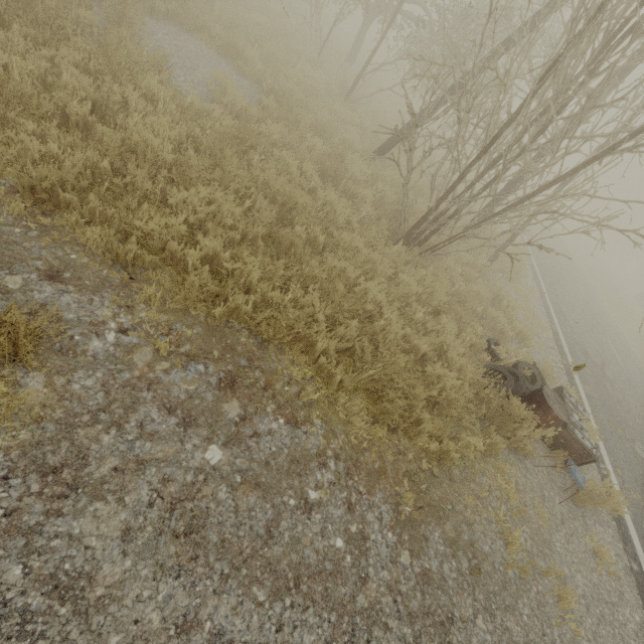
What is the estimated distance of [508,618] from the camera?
3.35 m

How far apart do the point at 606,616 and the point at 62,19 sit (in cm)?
1057

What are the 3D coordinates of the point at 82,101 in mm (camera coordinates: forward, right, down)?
(4137, -3083, -2838)

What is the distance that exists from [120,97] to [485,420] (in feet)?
23.2

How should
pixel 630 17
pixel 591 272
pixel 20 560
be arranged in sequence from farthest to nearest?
pixel 591 272 → pixel 630 17 → pixel 20 560

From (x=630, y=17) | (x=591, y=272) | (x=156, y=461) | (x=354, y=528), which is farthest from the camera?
(x=591, y=272)

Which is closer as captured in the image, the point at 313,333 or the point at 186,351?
the point at 186,351

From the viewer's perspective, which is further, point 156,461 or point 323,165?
point 323,165

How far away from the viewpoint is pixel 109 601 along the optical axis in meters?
2.02

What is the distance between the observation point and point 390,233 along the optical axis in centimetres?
712

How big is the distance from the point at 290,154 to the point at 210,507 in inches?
222

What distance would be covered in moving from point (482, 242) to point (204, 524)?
385 inches

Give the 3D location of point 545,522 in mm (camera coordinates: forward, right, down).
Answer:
(4492, 3123, 2801)

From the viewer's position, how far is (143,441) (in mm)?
2598

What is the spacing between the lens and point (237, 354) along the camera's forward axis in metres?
3.54

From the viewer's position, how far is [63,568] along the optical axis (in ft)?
6.54

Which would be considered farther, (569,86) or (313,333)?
(569,86)

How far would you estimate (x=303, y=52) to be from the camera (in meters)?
12.2

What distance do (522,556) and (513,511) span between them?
52 cm

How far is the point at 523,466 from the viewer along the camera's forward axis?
506cm

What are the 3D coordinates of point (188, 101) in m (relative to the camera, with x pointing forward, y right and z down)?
(5.40, -2.24, -3.70)

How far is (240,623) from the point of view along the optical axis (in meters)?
2.31

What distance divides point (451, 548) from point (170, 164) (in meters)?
5.80
